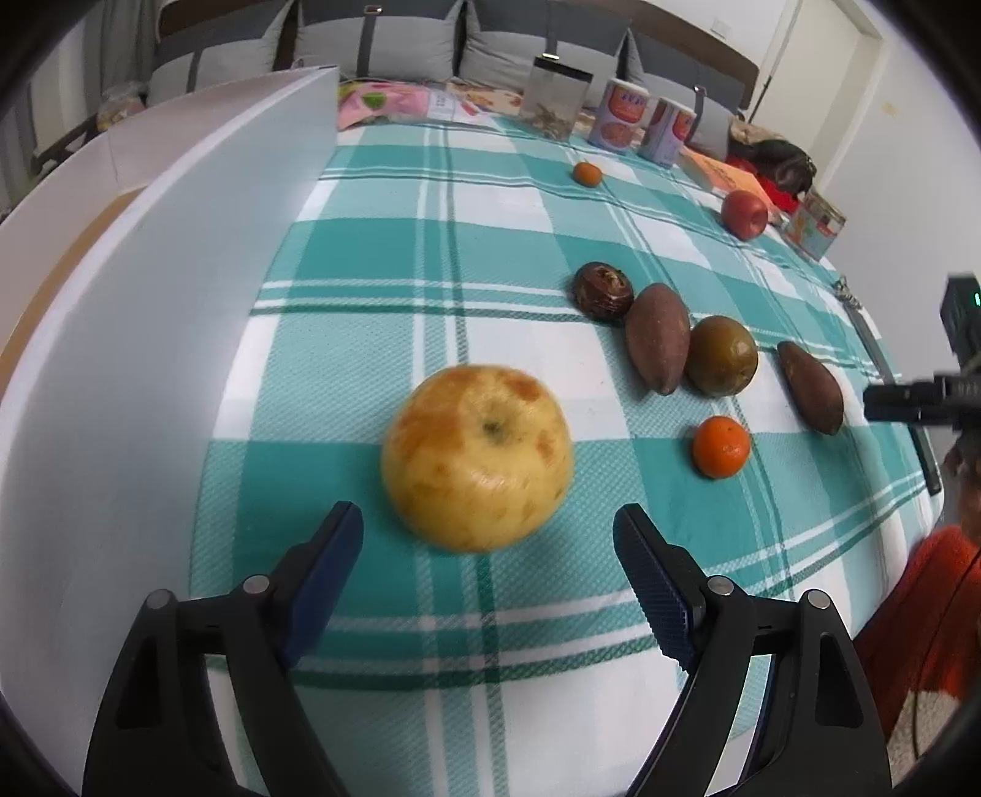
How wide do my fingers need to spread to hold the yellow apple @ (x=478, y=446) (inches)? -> 2.4 in
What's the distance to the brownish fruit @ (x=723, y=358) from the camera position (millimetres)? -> 179 mm
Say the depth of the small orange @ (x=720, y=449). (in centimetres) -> 16.1 cm
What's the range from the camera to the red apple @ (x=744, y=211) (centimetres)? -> 34.8 cm
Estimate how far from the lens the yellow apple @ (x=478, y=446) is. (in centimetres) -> 10.6 cm
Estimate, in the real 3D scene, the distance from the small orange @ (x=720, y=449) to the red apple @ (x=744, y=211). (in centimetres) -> 38.7 cm
